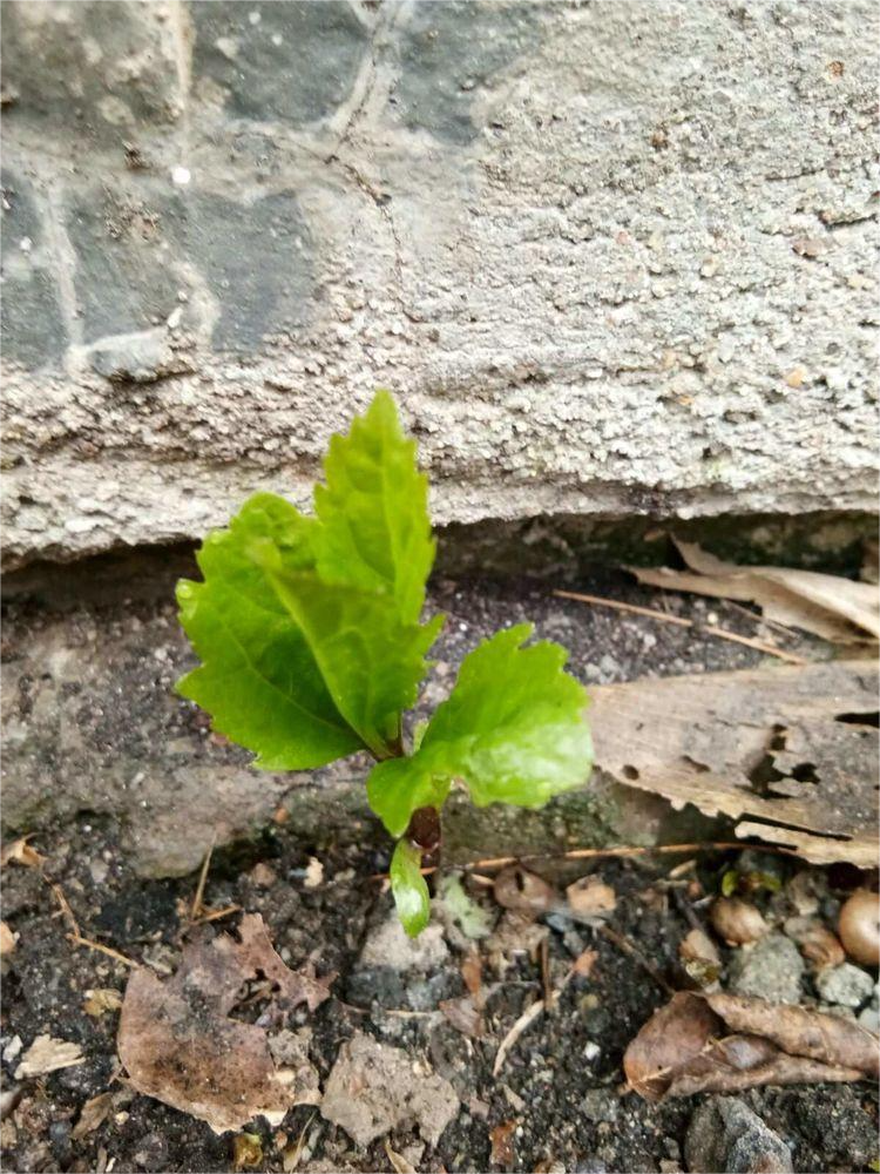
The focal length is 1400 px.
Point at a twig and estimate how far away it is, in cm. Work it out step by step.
Position in the image: (684, 623)
Edge pixels: (557, 588), (809, 661)
Apparent size = √((809 - 557)² + (661 - 588)²) = 262 px
Actual size ≈ 6.0 cm
Distance = focal length × actual size / apparent size = 1400 × 6.0 / 262 = 32.1 cm
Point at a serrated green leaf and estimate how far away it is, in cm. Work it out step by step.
Position in the image: (259, 646)
Edge pixels: (234, 519), (285, 768)
Apparent size = √((285 - 234)² + (768 - 519)²) = 254 px
Actual size ≈ 4.2 cm
Distance = focal length × actual size / apparent size = 1400 × 4.2 / 254 = 23.1 cm
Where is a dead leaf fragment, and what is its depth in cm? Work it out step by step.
Position in the image: (205, 1033)
Edge pixels: (173, 1106), (266, 932)
Apparent size = √((266 - 173)² + (1106 - 932)²) = 197 px
Actual size ≈ 3.7 cm
Distance = focal length × actual size / apparent size = 1400 × 3.7 / 197 = 26.3 cm
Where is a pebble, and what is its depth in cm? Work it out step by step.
Position in the image: (769, 970)
Edge pixels: (731, 975), (803, 966)
Apparent size = √((803 - 731)² + (975 - 966)²) = 73 px
Actual size ≈ 1.5 cm
Distance = focal length × actual size / apparent size = 1400 × 1.5 / 73 = 28.8 cm
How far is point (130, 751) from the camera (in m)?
0.293
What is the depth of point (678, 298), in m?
0.279
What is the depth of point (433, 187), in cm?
26.3
